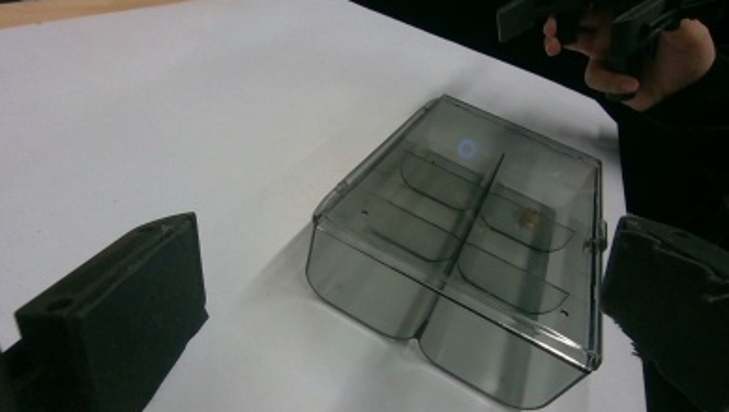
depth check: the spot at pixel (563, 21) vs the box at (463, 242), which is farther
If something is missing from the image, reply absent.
The spot at pixel (563, 21).

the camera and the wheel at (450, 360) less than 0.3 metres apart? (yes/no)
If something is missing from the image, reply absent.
absent

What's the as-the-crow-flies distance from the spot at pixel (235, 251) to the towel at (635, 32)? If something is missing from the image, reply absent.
absent

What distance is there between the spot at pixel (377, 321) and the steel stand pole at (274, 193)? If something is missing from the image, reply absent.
absent

